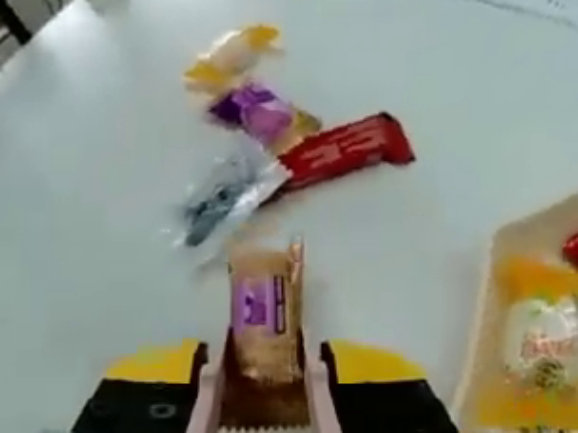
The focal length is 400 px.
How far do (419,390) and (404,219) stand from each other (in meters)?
0.133

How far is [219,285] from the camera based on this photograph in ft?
0.706

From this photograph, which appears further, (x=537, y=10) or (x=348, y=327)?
(x=537, y=10)

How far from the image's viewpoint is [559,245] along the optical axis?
16.0 cm

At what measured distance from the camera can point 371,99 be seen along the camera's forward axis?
0.250 m

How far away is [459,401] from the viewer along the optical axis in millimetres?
139

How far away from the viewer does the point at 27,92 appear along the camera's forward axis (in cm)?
40.4

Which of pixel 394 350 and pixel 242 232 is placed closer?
pixel 394 350

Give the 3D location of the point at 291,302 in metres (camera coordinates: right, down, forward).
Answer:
(0.001, 0.030, 0.136)

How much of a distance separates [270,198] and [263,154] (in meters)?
0.026

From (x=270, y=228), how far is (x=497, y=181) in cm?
12.8

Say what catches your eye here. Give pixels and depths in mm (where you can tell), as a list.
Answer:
- gold-brown snack packet (263, 321): 132 mm
- white table (31, 236): 275 mm
- purple packet (259, 112): 239 mm
- yellow packet (231, 52): 281 mm
- red packet (345, 147): 221 mm
- clear bag (217, 194)

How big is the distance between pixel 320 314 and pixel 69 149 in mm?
262

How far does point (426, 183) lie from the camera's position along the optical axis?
211 mm

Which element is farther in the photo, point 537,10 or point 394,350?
point 537,10

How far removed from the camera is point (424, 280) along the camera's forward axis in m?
0.187

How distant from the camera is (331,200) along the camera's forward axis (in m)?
0.222

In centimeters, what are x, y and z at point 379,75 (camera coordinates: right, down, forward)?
(6.3, -9.5, 25.9)
